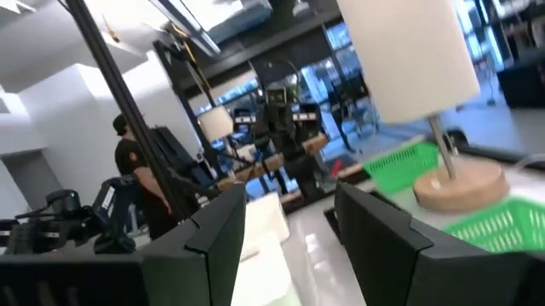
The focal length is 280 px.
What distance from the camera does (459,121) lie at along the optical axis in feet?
11.657

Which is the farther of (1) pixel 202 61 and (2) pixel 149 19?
(1) pixel 202 61

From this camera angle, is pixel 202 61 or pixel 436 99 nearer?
pixel 436 99

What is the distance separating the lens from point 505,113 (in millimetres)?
3104

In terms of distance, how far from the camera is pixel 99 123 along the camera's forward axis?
3.893 m

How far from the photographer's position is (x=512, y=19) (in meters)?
3.135

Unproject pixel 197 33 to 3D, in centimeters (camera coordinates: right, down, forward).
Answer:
(-94.8, -153.5, 357.0)

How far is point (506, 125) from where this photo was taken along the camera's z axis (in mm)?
2798

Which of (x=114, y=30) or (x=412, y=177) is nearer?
(x=412, y=177)

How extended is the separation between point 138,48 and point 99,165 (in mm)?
1755

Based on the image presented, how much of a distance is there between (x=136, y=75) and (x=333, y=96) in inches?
116.83

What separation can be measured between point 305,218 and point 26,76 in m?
4.698

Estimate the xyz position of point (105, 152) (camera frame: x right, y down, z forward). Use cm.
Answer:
(-235.5, 0.4, 392.8)

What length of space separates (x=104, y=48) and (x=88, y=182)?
12.873ft

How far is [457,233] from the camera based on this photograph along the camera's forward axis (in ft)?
1.110

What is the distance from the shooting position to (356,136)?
14.063ft

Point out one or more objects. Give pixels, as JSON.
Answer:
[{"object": "person", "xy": [129, 170]}]

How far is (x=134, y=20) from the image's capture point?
3328mm
